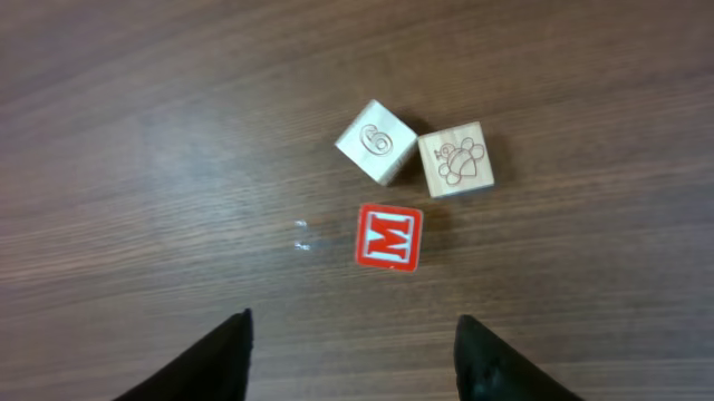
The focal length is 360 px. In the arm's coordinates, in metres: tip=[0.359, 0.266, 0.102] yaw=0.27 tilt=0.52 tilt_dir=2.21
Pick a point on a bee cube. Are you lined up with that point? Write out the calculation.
Bee cube: at (452, 148)
Going straight down, the gripper lands at: (394, 272)
Gap right in the picture ≈ 0.030 m
Gap up in the picture ≈ 0.064 m
Picture right, in the arm's axes = (cos(yaw), sin(yaw)) = (cos(0.27), sin(0.27)) = (0.964, 0.267)
Picture up, in the arm's axes = (-sin(yaw), cos(yaw)) = (-0.267, 0.964)
Move = gap right · picture right + gap up · picture up = 0.030 · (0.964, 0.267) + 0.064 · (-0.267, 0.964) = (0.012, 0.070) m
New position = tip + move = (0.359, 0.266) + (0.012, 0.070) = (0.371, 0.336) m
Length of the move = √(0.012² + 0.070²) = 0.071 m
Lined up (within 0.02 m)? 0.071 ≥ 0.02, so no
